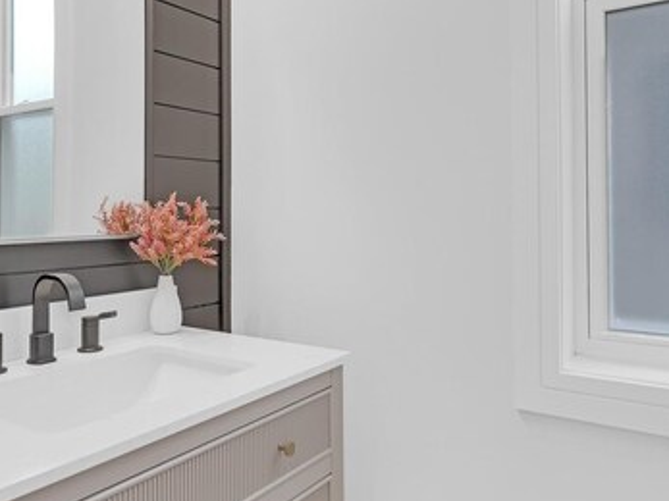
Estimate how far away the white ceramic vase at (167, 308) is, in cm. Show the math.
Endpoints: (165, 274), (165, 334)
Real span ≈ 13.8 cm
Span in the image = 334 − 274 = 60 px
Focal length ≈ 620 px
Depth = focal length × real span / span in the image = 620 × 13.8 / 60 = 142.6 cm
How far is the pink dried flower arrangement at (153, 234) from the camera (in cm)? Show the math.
Endpoints: (106, 234), (219, 221)
Real span ≈ 25.6 cm
Span in the image = √((219 − 106)² + (234 − 221)²) = 114 px
Depth = focal length × real span / span in the image = 620 × 25.6 / 114 = 139.2 cm
